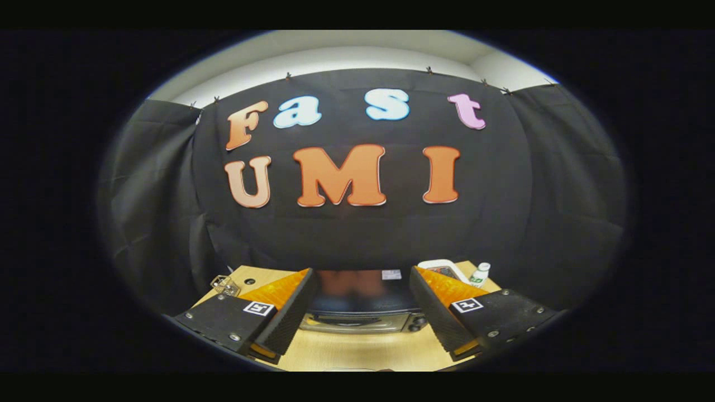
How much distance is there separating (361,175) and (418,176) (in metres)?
0.261

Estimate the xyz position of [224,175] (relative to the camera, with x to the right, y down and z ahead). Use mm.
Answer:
(-831, -228, 857)

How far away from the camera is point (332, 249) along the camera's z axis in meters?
0.911

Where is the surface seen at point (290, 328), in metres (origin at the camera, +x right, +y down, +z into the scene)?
(-0.042, 0.081, 0.078)

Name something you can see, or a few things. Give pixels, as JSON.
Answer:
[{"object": "bench", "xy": [357, 352]}]

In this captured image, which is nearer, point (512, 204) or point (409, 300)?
point (409, 300)

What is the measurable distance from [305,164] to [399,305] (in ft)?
2.490

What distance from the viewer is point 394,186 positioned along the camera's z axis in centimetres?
81.5

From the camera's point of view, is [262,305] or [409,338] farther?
[409,338]

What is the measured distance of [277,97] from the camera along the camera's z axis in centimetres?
72.6

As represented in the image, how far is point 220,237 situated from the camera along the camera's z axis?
37.57 inches

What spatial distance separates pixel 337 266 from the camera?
93.2 centimetres

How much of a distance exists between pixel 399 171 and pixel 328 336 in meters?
0.790

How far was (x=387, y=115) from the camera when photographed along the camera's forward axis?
73.9cm

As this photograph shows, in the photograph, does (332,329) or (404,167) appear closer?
(332,329)

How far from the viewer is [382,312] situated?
0.391 m

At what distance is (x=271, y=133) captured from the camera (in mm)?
779

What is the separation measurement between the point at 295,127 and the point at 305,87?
0.271 m
